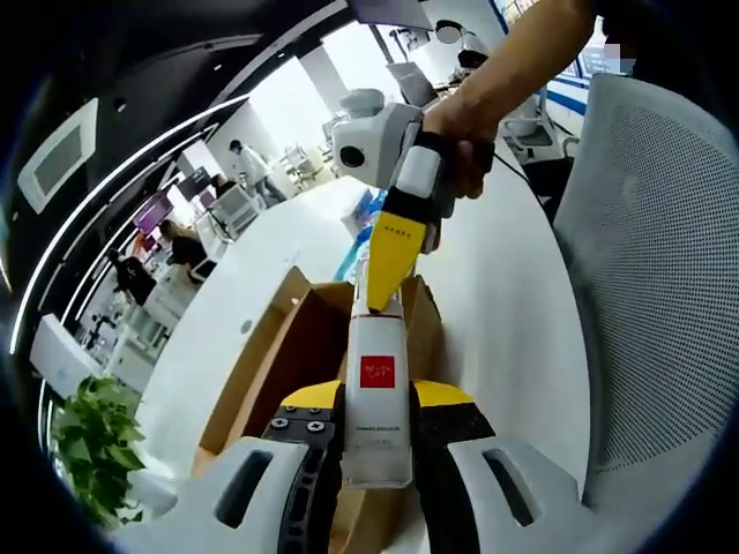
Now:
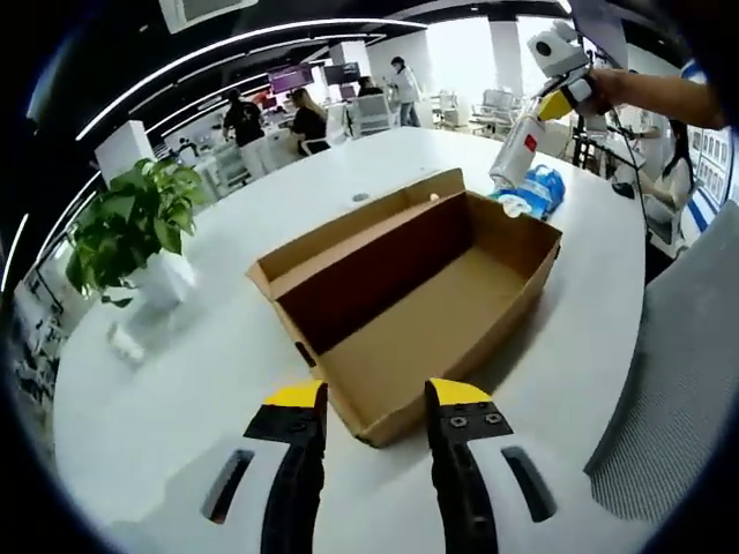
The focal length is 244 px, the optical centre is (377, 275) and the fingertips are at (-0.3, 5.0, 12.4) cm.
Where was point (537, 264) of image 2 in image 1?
[411, 309]
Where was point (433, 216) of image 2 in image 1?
[301, 320]
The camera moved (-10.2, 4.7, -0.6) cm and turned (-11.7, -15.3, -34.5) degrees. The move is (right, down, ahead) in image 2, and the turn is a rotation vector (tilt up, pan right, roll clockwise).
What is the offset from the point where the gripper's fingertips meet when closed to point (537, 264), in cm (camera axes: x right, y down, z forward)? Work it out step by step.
Match in image 1: (411, 309)
Lens distortion: too large to triangulate
Depth by eye ~ 27.1 cm
Right of the camera ~ 21.1 cm
Down from the camera ~ -1.4 cm
From the fingertips = (right, down, depth) - fingertips = (21.1, -1.4, 27.1) - (-0.3, 5.0, 12.4) = (21.4, -6.4, 14.7) cm
Would closing now pinch that exact spot? no
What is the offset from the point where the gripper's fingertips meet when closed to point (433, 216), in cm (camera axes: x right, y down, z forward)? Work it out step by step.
Match in image 1: (301, 320)
Lens distortion: too large to triangulate
Depth by eye ~ 29.9 cm
Right of the camera ~ 7.1 cm
Down from the camera ~ -7.5 cm
From the fingertips = (right, down, depth) - fingertips = (7.1, -7.5, 29.9) - (-0.3, 5.0, 12.4) = (7.4, -12.5, 17.5) cm
Would closing now pinch that exact spot? no
